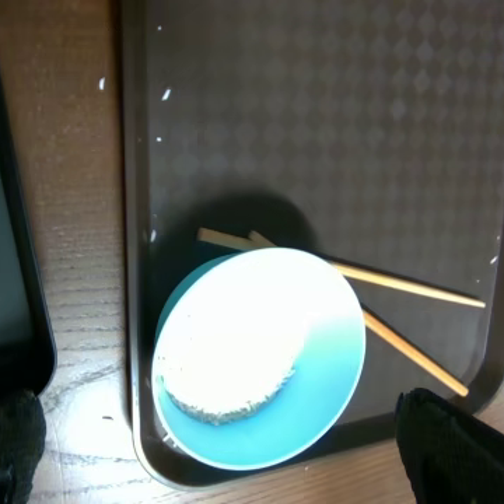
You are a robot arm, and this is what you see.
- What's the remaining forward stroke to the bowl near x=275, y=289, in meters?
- 0.163 m
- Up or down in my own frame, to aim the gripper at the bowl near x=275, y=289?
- down
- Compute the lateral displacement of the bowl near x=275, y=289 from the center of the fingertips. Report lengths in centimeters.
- 3.4 cm to the right
